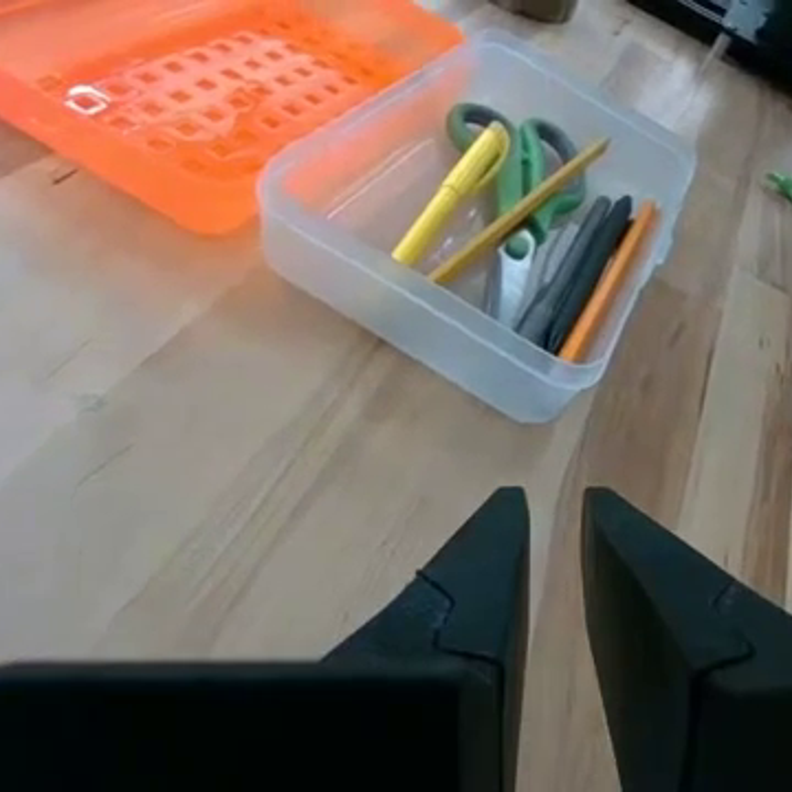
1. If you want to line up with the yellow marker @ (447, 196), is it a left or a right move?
left
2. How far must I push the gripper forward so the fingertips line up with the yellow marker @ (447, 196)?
21.5 cm
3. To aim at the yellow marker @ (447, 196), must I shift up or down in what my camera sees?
up
